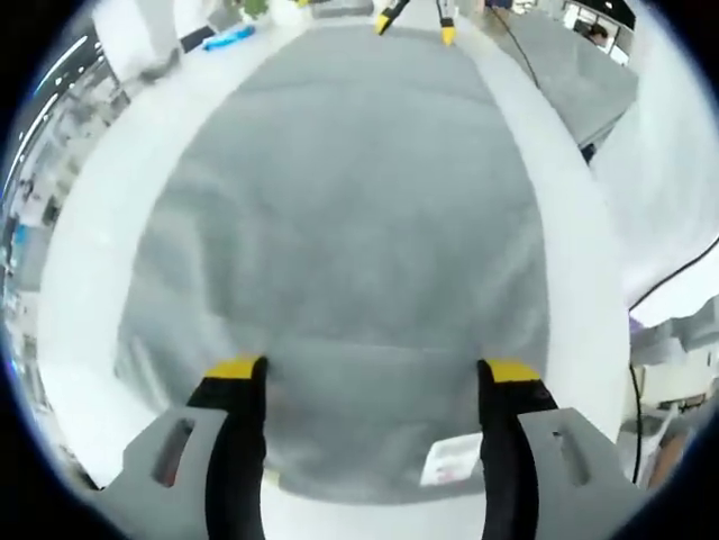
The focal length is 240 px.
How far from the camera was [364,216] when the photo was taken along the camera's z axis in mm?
155

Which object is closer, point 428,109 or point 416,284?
point 416,284

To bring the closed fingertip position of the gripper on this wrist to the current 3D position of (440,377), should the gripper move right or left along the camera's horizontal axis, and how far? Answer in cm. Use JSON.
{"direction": "right", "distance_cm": 4.5}

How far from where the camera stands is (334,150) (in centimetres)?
17.3

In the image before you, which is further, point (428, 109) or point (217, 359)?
point (428, 109)

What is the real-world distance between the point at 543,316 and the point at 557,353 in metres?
0.033

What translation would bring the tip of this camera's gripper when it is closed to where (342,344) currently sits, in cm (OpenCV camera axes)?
(-1.3, -0.2, 0.8)

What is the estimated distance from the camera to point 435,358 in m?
0.129

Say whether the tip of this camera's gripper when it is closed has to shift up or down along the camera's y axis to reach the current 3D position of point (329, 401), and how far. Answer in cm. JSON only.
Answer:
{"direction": "down", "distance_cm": 3.1}

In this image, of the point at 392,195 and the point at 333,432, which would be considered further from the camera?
the point at 392,195

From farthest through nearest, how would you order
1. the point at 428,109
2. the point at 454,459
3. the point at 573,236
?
the point at 428,109 → the point at 573,236 → the point at 454,459

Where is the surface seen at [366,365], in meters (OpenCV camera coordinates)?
(-0.001, 0.059, 0.128)

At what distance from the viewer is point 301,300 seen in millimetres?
140

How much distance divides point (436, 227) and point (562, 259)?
0.112m

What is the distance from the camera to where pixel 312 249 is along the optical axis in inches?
5.87

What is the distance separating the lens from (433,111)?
0.615 feet

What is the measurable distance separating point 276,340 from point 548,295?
0.188 meters

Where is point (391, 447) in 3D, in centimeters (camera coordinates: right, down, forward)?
(1.4, 11.3, 11.3)

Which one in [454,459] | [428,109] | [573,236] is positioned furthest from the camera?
[428,109]

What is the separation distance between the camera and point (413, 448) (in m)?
0.112

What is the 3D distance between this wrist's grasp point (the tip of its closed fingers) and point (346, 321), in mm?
22

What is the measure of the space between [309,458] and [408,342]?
101 millimetres

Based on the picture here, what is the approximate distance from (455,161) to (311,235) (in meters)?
0.122

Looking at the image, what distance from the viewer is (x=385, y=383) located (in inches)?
4.93

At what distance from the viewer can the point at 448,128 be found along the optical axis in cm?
18.0

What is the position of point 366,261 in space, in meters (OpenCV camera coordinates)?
(-0.001, 0.000, 0.146)
